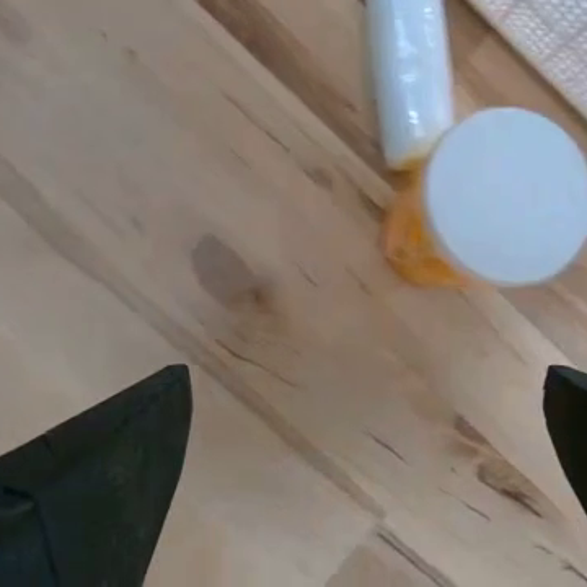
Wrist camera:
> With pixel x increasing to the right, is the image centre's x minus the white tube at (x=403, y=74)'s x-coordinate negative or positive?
negative
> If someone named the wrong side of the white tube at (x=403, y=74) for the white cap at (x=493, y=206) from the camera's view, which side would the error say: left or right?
left
